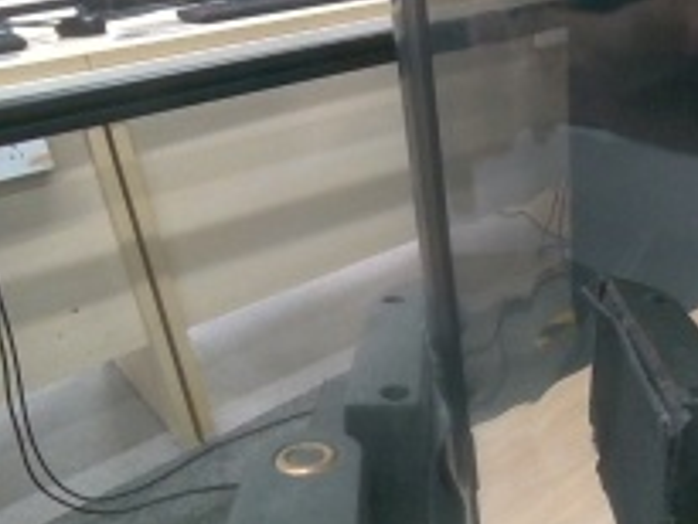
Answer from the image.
Input: How far off is the surface at x=553, y=178 from whoever took this picture?
Output: Around 3.6 in
Input: If you measured from the camera, would the surface at x=352, y=141 or the surface at x=284, y=294 be closer?
Output: The surface at x=352, y=141
Input: Estimate how far from the lens the surface at x=488, y=100 is.
Output: Around 3.2 in
Input: For the surface at x=549, y=11 and the surface at x=240, y=59, which is farther from the camera?
Output: The surface at x=240, y=59
Input: Depth reading at the surface at x=243, y=137?
Output: Around 52.7 in
Input: Estimate the true distance between the surface at x=243, y=137 and the surface at x=488, y=100.
Output: Around 50.7 in
